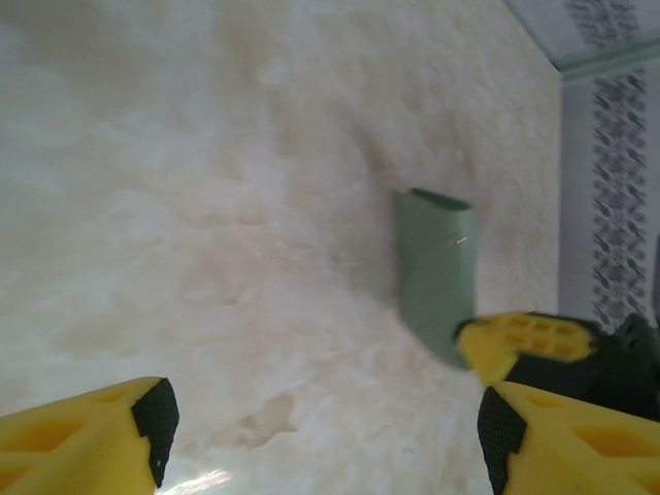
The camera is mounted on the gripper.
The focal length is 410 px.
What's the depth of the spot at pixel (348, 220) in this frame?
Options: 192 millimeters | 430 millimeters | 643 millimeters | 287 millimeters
287 millimeters
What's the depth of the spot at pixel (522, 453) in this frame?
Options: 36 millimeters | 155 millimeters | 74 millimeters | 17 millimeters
74 millimeters
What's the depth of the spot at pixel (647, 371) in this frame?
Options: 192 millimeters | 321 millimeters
192 millimeters
